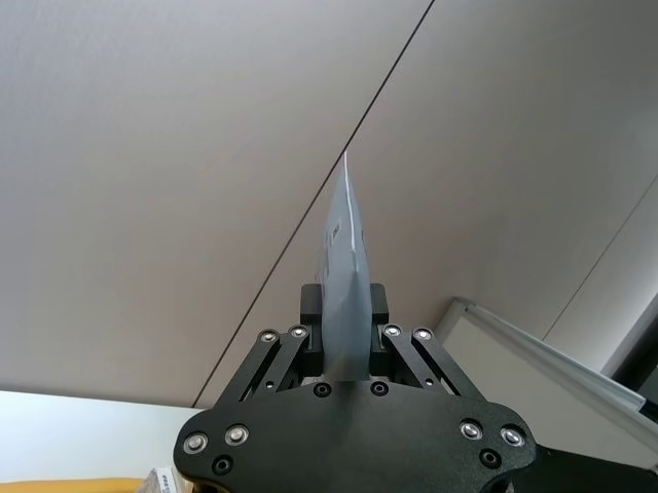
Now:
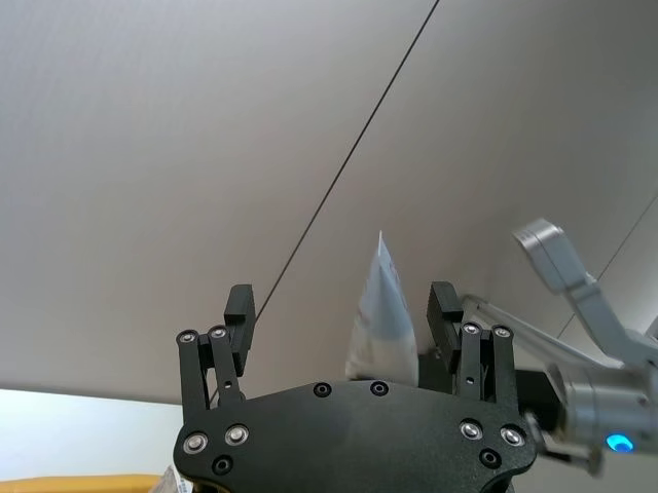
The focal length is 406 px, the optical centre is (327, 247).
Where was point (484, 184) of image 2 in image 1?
[474, 186]
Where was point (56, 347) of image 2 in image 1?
[42, 347]
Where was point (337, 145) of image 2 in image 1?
[330, 145]
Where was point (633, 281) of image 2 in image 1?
[618, 284]
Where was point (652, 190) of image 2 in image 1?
[636, 194]
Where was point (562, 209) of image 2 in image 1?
[550, 211]
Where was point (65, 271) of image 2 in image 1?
[53, 270]
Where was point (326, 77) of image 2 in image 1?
[319, 78]
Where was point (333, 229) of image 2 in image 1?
[325, 229]
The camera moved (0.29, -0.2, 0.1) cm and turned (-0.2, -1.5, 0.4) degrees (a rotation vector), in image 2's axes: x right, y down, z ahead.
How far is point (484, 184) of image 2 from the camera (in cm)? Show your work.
Match in image 1: (474, 186)
Lens distortion: small
With the camera's turn undone = (474, 186) rotated by (0.2, 1.5, -0.4) degrees = (486, 183)
Parallax in x = 486 - 484 = 2 px, too small to triangulate
Depth by eye ~ 68.7 cm
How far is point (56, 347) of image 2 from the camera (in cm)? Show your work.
Match in image 1: (42, 347)
Lens distortion: small
With the camera's turn undone = (42, 347) rotated by (0.2, 1.5, -0.4) degrees = (58, 346)
Parallax in x = 58 - 56 = 2 px, too small to triangulate
Depth by eye ~ 48.0 cm
